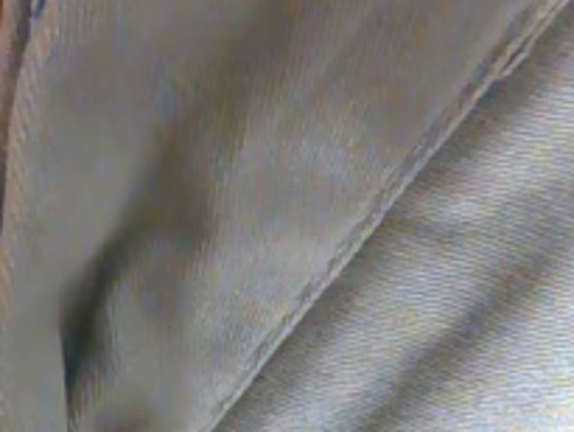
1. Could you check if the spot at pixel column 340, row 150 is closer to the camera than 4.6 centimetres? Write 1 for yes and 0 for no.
0
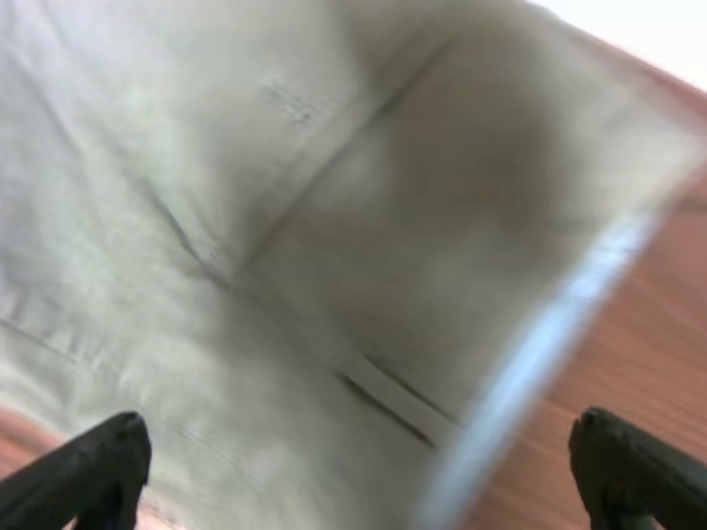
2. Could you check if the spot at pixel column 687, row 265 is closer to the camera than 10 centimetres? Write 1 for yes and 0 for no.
0
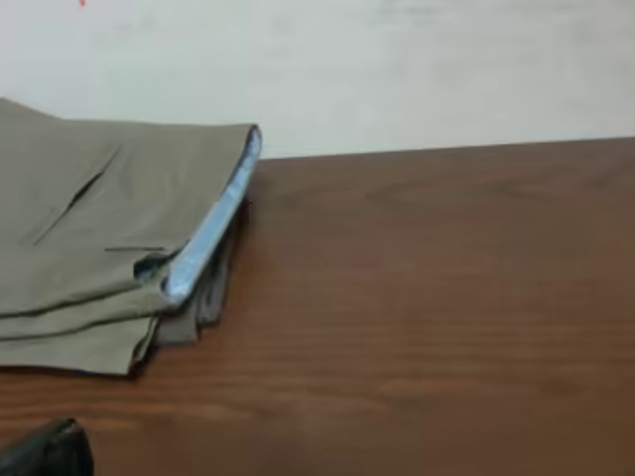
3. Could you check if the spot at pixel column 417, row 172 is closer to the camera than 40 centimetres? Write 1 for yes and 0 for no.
0
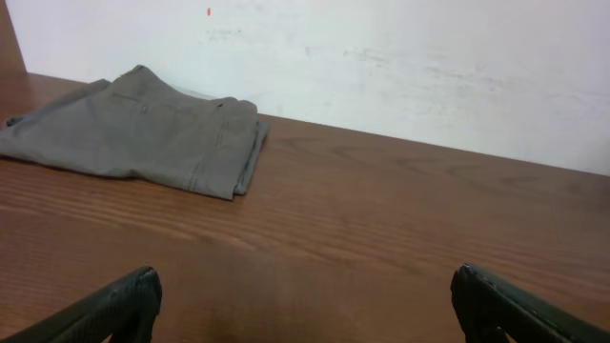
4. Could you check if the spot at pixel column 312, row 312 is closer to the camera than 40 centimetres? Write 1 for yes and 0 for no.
1
